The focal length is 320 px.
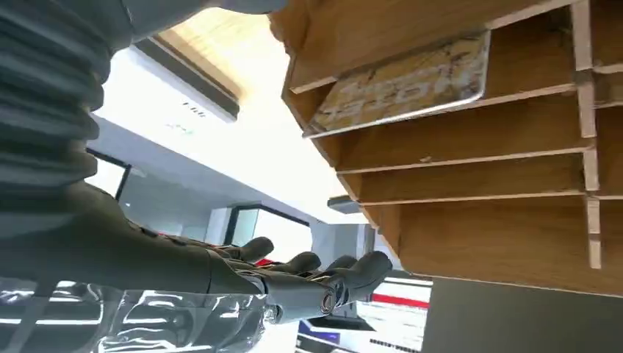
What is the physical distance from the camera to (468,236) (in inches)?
7.22

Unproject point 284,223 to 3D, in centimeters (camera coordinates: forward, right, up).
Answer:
(389.0, -33.5, -55.1)

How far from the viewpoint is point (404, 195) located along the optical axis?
6.37 inches

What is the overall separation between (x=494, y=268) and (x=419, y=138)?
0.086 metres

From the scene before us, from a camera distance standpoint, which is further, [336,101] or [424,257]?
[424,257]

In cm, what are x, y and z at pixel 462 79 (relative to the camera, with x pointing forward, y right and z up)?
(7.9, 3.7, 2.5)

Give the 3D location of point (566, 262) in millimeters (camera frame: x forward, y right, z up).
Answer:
(152, 123, -41)

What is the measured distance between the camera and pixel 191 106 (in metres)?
0.271

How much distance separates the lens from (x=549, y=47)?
0.339 feet

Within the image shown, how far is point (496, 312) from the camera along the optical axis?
25.9 cm

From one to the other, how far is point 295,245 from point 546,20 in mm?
4009

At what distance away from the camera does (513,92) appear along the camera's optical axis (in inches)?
4.05

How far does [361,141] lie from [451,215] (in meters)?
0.078

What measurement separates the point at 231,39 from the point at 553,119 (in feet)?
0.667

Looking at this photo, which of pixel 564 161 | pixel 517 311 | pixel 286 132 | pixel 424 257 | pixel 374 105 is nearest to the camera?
pixel 374 105

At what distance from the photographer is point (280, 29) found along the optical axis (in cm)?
14.0

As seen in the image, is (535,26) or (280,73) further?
(280,73)

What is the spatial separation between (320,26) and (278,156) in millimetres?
272

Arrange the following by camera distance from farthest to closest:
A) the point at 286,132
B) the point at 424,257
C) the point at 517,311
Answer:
the point at 286,132
the point at 517,311
the point at 424,257

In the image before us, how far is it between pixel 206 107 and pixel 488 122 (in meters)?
0.217

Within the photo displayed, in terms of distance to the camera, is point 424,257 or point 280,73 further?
point 280,73

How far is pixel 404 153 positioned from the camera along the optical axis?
14.5 centimetres

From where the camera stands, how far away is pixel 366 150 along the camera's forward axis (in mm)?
159
